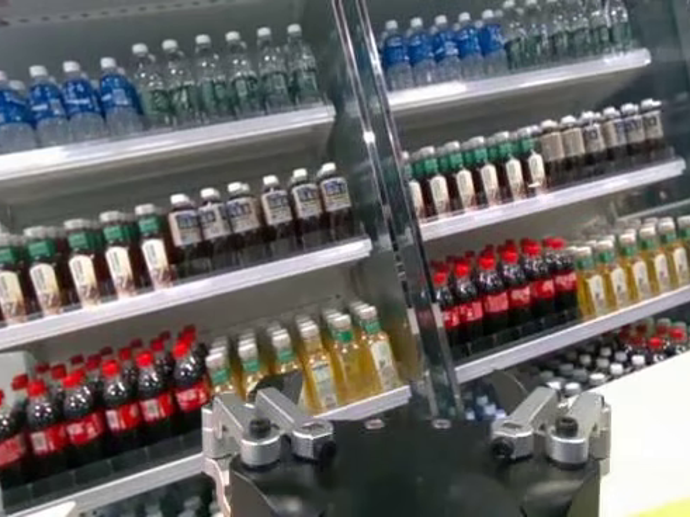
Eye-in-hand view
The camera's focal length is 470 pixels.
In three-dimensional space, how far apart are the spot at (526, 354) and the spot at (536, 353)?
0.03 m
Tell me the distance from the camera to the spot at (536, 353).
1.14 m
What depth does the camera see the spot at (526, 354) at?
1.14 m
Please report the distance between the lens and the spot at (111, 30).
1.23 m
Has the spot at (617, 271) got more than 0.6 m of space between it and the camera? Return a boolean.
true
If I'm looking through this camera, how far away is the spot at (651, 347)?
1.23 m
